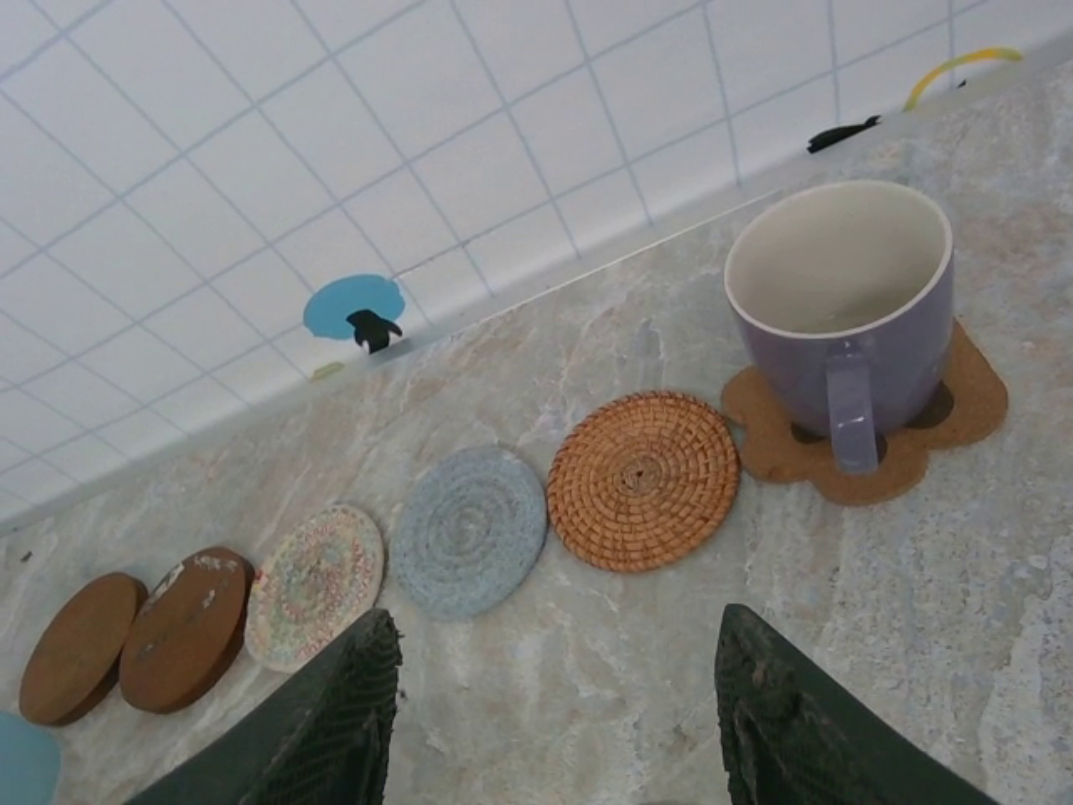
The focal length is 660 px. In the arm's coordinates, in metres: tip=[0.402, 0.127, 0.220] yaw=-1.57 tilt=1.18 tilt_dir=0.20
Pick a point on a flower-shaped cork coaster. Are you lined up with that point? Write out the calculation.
Flower-shaped cork coaster: at (956, 411)
Going straight down, the gripper lands: below the image
Offset right in the image ≈ 0.102 m
Offset up in the image ≈ 0.150 m
Image right, in the arm's axes = (cos(yaw), sin(yaw)) = (cos(-1.57), sin(-1.57)) = (0.001, -1.000)
Image up, in the arm's axes = (-sin(yaw), cos(yaw)) = (1.000, 0.001)
Move = offset right × image right + offset up × image up = 0.102 × (0.001, -1.000) + 0.150 × (1.000, 0.001) = (0.150, -0.102) m
New position = tip + move = (0.402, 0.127) + (0.150, -0.102) = (0.552, 0.025) m
Distance to move = √(0.150² + (-0.102)²) = 0.181 m
Lined up (within 0.02 m)? 0.181 ≥ 0.02, so no
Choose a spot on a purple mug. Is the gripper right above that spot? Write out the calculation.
Purple mug: at (839, 294)
Going straight down, the gripper lands: below the image
Offset right in the image ≈ 0.073 m
Offset up in the image ≈ 0.218 m
Image right, in the arm's axes = (cos(yaw), sin(yaw)) = (cos(-1.57), sin(-1.57)) = (0.001, -1.000)
Image up, in the arm's axes = (-sin(yaw), cos(yaw)) = (1.000, 0.001)
Move = offset right × image right + offset up × image up = 0.073 × (0.001, -1.000) + 0.218 × (1.000, 0.001) = (0.218, -0.073) m
New position = tip + move = (0.402, 0.127) + (0.218, -0.073) = (0.620, 0.054) m
Distance to move = √(0.218² + (-0.073)²) = 0.230 m
Lined up (within 0.02 m)? 0.230 ≥ 0.02, so no
